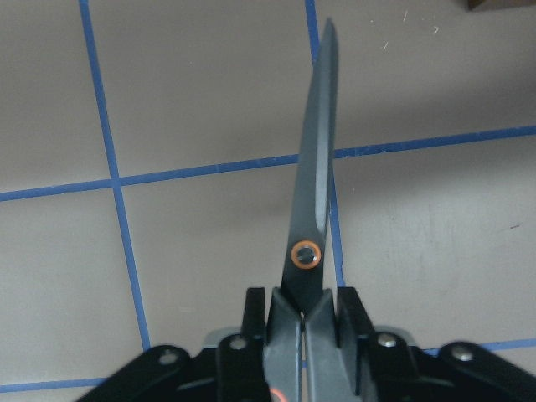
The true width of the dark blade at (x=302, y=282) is 0.5 inches.
